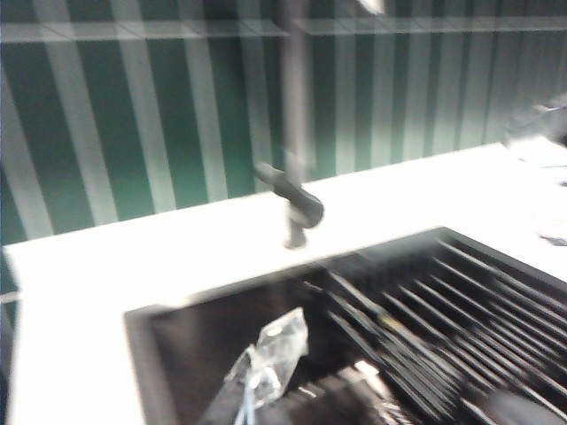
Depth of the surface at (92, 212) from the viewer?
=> 53.2 centimetres
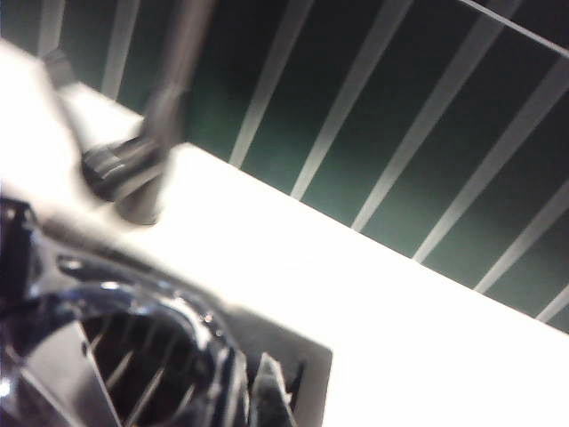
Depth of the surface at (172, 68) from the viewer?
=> 33.1 centimetres
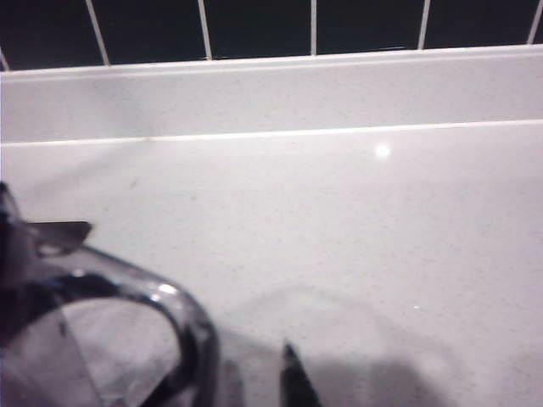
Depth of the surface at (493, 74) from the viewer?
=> 28.1 centimetres
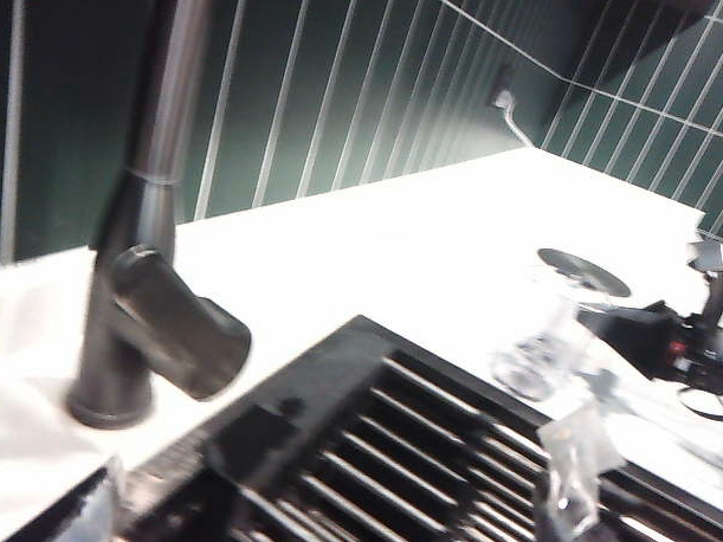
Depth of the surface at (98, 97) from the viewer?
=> 30.9 centimetres
